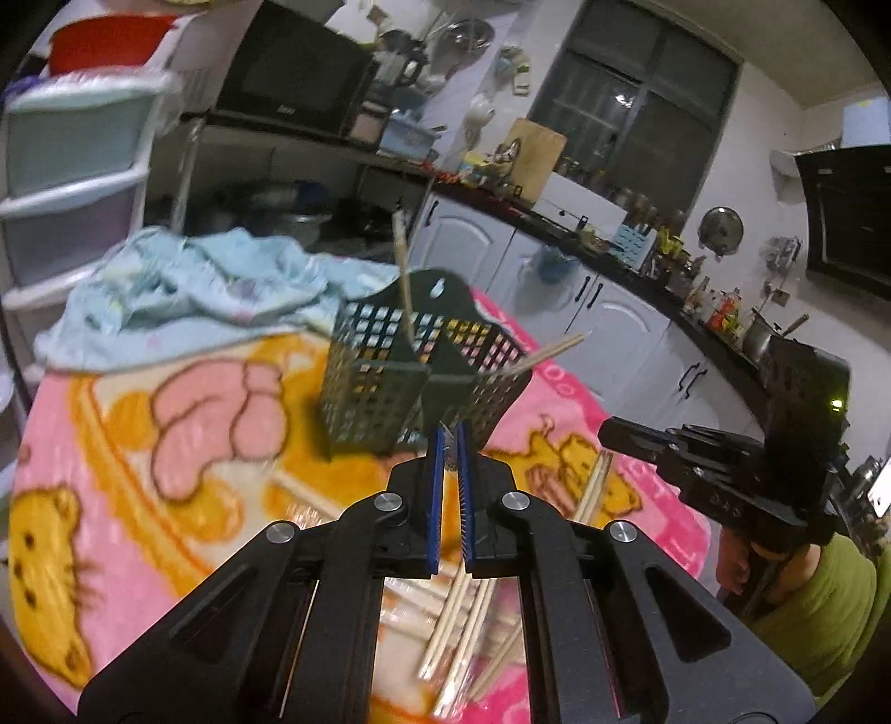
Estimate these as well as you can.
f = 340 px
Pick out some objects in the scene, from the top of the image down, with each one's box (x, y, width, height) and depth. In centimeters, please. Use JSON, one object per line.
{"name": "wooden cutting board", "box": [505, 119, 62, 85], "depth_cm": 165.8}
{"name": "white kitchen cabinet", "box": [409, 195, 105, 95], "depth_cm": 150.2}
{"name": "wooden chopsticks", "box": [391, 207, 24, 142], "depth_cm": 27.1}
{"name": "metal pot", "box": [245, 211, 87, 39], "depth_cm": 85.5}
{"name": "white kitchen cabinet", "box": [486, 232, 111, 112], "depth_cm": 149.4}
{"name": "dark green plastic basket", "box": [320, 270, 212, 185], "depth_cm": 25.9}
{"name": "white kitchen cabinet", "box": [557, 277, 112, 136], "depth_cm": 140.1}
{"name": "wooden chopsticks", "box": [493, 334, 95, 42], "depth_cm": 30.6}

